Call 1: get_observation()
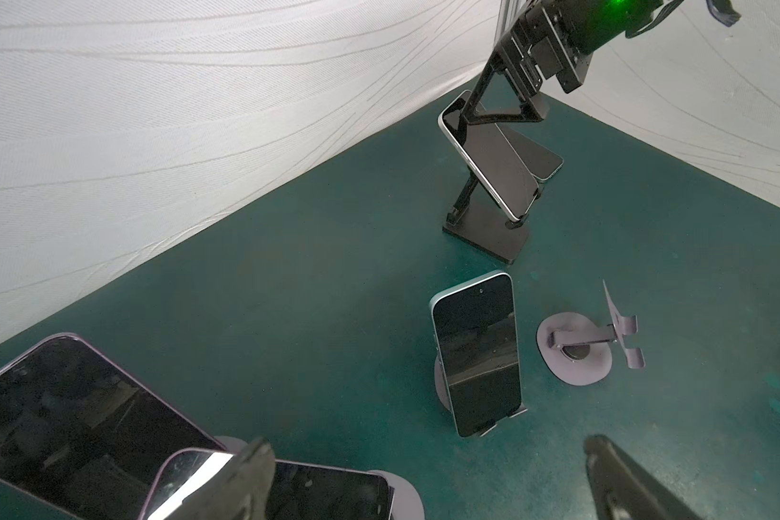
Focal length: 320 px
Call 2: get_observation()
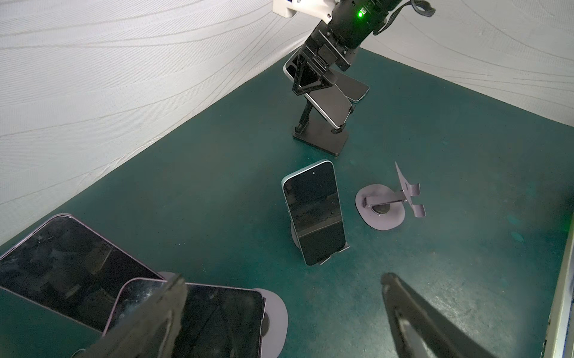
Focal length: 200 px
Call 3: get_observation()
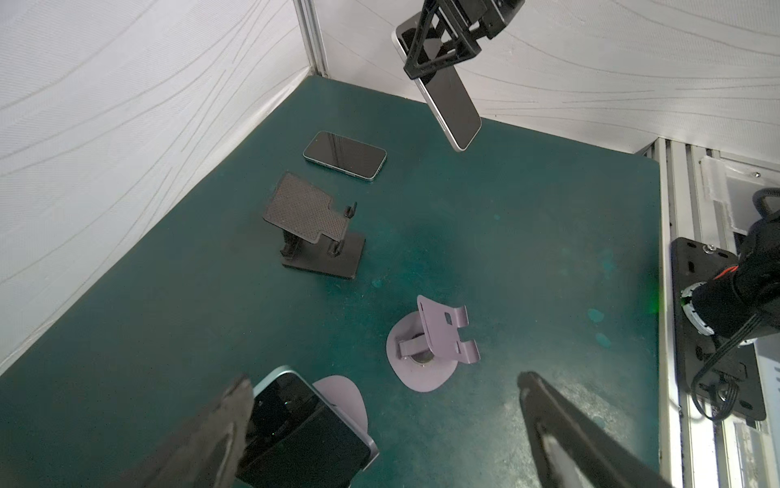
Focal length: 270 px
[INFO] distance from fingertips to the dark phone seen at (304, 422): 6.1 inches
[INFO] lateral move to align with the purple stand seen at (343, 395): left: 1.8 inches
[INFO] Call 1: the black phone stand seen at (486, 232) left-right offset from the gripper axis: right: 3.5 inches
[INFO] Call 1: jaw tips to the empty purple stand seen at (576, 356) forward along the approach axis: 8.9 inches
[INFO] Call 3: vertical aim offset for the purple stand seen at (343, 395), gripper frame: down: 8.2 inches
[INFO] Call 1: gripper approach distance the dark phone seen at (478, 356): 5.9 inches
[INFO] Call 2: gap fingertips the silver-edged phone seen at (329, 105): 13.2 inches
